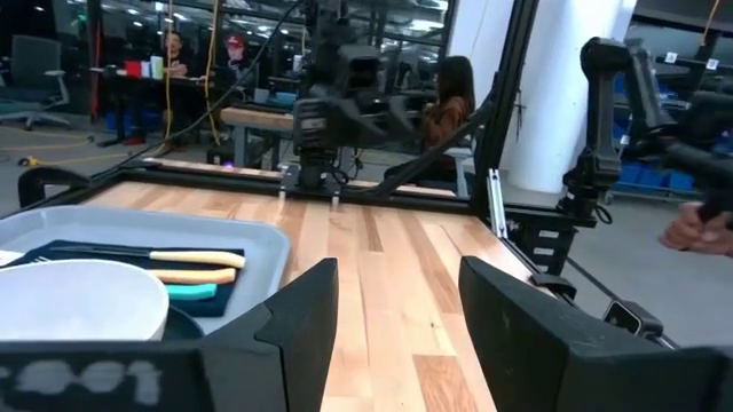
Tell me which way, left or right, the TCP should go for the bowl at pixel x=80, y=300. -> left
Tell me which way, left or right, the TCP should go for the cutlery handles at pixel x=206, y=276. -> left
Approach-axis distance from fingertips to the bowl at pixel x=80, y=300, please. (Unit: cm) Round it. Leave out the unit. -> 14
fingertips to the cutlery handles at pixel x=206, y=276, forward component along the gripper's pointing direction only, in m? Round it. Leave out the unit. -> 0.26
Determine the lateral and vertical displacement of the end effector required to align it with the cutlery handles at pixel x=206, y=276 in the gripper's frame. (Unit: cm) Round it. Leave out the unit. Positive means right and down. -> -19, 16
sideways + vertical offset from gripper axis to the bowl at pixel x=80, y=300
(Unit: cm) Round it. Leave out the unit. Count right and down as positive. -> -23, 11
